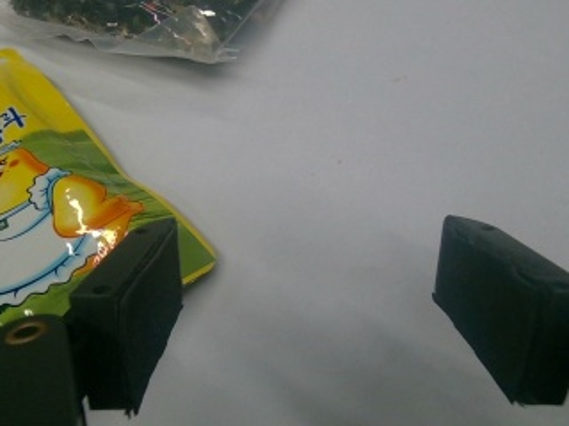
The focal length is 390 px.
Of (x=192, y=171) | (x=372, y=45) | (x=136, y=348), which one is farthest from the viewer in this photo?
(x=372, y=45)

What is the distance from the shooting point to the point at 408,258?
0.138 metres

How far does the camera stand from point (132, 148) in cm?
18.0

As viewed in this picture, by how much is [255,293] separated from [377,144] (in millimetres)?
85

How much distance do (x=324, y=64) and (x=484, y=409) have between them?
0.168 metres

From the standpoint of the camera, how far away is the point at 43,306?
111 millimetres

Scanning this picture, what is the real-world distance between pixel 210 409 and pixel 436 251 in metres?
0.092

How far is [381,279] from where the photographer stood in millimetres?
134

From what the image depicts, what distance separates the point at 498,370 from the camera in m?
0.076

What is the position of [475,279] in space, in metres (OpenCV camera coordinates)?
(0.041, 0.014, 0.083)

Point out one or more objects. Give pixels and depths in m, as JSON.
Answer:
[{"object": "yellow pouch", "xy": [8, 240], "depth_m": 0.125}]

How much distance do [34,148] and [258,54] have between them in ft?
0.406

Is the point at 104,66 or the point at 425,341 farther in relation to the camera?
the point at 104,66

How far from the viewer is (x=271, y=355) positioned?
0.122m

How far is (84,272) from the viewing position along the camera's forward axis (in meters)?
0.118

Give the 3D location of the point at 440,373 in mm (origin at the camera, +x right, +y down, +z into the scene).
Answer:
(46, 48, 116)

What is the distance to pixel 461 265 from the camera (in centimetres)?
8.9

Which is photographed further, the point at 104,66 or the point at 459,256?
the point at 104,66
